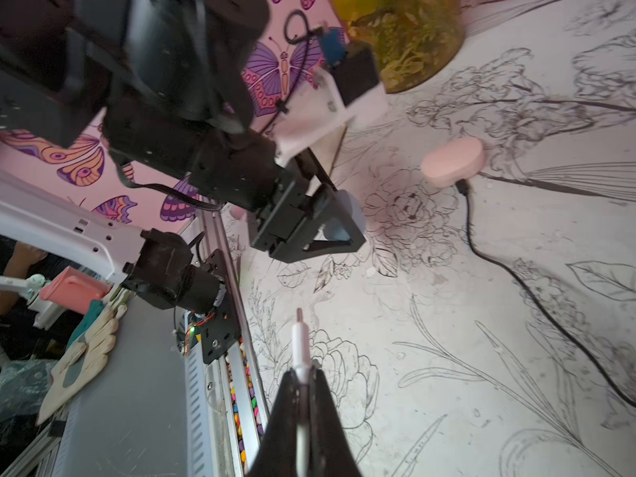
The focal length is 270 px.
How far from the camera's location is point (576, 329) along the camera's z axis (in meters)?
0.20

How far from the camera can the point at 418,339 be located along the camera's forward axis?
0.818 ft

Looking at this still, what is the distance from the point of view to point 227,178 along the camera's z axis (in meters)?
0.18

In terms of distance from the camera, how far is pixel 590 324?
0.20 meters

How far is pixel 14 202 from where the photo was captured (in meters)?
0.26

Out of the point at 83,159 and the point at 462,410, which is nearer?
the point at 462,410

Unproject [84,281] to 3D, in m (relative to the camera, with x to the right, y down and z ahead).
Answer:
(-0.663, 0.113, 0.722)

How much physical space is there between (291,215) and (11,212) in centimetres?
30.3

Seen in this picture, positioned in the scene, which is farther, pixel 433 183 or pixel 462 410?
pixel 433 183

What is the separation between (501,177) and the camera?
0.28 metres

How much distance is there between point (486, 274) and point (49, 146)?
0.74m

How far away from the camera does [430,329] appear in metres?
0.25

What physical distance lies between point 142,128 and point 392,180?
286mm

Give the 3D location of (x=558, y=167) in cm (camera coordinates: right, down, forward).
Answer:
(21.4, -6.0, 25.2)

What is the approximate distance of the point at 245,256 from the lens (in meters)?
0.47

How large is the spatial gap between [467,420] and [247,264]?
0.35m

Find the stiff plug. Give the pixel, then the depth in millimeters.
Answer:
[300,342], 96 millimeters

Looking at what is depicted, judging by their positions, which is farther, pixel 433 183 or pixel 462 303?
pixel 433 183
